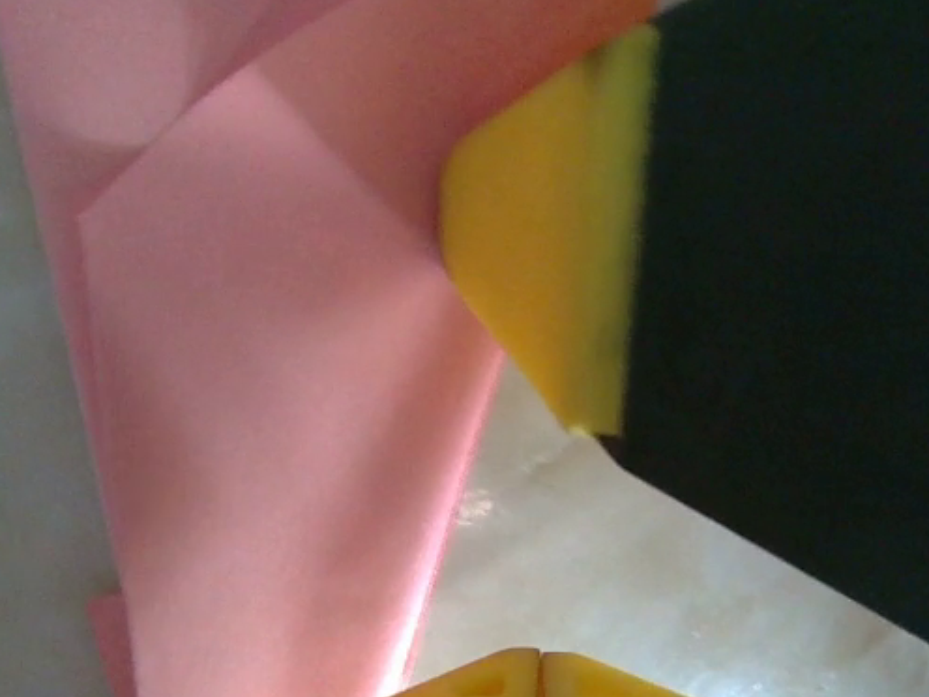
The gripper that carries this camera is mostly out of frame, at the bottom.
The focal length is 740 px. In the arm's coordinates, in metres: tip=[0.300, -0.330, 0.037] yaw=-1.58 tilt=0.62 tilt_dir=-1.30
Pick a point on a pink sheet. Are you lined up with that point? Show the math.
Pink sheet: at (238, 130)
Going straight down, the gripper lands at: (461, 612)
Offset right in the image ≈ -0.026 m
Offset up in the image ≈ 0.067 m
Image right, in the arm's axes = (cos(yaw), sin(yaw)) = (cos(-1.58), sin(-1.58)) = (-0.009, -1.000)
Image up, in the arm's axes = (-sin(yaw), cos(yaw)) = (1.000, -0.009)
Move = offset right × image right + offset up × image up = -0.026 × (-0.009, -1.000) + 0.067 × (1.000, -0.009) = (0.067, 0.025) m
Target = tip + move = (0.300, -0.330) + (0.067, 0.025) = (0.367, -0.305) m
Distance to move = √(0.067² + 0.025²) = 0.072 m
Lined up (within 0.02 m)? 0.072 ≥ 0.02, so no
